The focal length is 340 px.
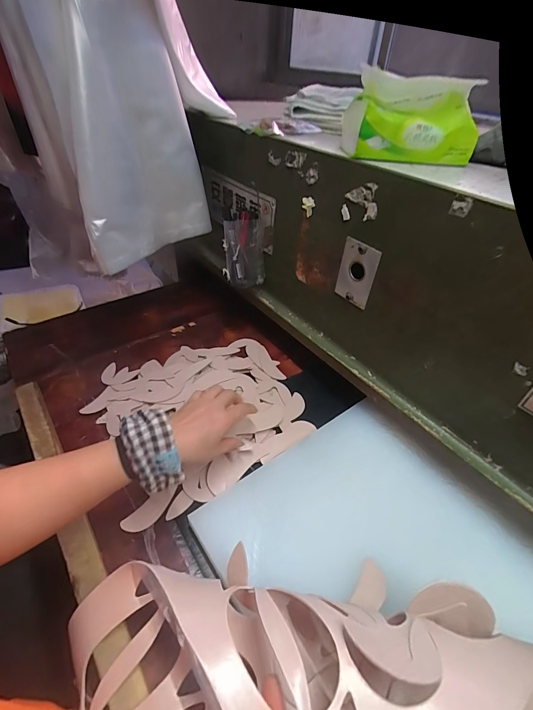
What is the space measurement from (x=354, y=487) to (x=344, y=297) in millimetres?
276

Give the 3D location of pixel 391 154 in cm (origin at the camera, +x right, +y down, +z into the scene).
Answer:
(15.4, -24.8, 42.3)

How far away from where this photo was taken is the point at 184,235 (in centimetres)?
66.9

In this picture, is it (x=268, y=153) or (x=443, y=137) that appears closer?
(x=443, y=137)

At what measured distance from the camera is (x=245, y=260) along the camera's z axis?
2.068 feet

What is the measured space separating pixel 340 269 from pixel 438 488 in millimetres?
338

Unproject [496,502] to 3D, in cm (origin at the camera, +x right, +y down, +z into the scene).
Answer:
(30.1, 19.2, 44.8)

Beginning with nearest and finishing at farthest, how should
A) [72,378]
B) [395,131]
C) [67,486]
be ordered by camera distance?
[67,486] → [395,131] → [72,378]

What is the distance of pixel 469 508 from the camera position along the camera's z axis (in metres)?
0.45

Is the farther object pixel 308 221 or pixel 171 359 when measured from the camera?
pixel 171 359

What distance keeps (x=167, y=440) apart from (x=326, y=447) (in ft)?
0.81

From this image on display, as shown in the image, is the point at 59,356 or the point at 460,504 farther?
the point at 59,356

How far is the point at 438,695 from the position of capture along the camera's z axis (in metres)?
0.24

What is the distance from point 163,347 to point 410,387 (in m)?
0.47

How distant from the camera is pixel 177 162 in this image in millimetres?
606

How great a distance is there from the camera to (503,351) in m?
0.37

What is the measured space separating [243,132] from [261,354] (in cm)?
38.2

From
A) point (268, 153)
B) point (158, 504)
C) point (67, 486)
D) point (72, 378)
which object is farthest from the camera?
point (72, 378)

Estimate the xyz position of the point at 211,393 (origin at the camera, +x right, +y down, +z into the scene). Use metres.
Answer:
(-0.074, 0.052, 0.462)

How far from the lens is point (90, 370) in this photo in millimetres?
652

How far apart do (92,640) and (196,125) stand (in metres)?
0.77

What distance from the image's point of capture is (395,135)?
405 mm

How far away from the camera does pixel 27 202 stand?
29.42 inches
